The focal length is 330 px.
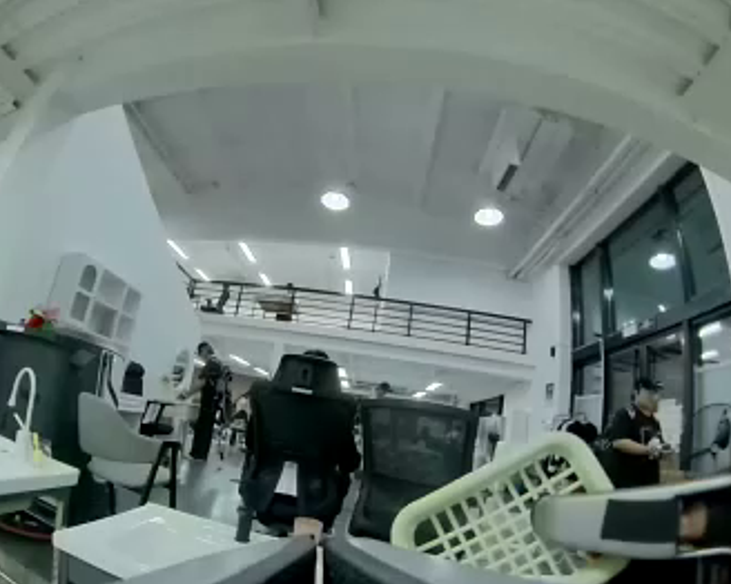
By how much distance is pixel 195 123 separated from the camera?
5.778m

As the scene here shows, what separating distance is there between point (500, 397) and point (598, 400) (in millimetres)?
2988

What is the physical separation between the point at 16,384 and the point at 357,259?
706.5cm

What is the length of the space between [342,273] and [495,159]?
3.995 m

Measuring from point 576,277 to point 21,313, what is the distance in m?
7.913

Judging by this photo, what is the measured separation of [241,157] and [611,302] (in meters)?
7.041

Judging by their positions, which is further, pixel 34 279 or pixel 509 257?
pixel 509 257

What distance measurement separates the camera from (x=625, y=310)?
4.536 metres

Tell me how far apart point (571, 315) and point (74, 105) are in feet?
23.548

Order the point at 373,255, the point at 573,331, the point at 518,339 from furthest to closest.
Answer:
the point at 373,255, the point at 518,339, the point at 573,331

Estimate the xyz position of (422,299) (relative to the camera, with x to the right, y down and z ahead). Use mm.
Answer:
(1187, 147, 7114)

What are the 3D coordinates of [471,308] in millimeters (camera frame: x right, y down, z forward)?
(2220, 307, 7059)

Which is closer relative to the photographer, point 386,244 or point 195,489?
point 195,489

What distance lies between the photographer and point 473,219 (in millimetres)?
7098

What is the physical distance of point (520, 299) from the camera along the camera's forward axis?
23.438 ft

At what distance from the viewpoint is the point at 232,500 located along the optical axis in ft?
7.817

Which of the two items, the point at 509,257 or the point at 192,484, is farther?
the point at 509,257

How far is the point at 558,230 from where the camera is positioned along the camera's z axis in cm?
580.9

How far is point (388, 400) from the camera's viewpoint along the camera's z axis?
4.202 feet

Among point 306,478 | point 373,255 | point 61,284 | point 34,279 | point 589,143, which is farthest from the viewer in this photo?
point 373,255

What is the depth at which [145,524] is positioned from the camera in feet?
2.145

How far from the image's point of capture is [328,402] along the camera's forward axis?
58.11 inches

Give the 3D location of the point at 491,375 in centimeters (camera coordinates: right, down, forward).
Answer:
(259.1, 161.5, 658.2)
